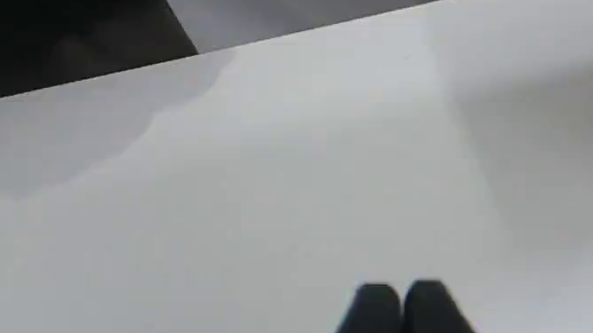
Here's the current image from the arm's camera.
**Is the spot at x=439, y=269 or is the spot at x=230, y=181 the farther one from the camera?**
the spot at x=230, y=181

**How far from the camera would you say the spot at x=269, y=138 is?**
534 mm

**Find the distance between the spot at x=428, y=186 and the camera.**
441 mm

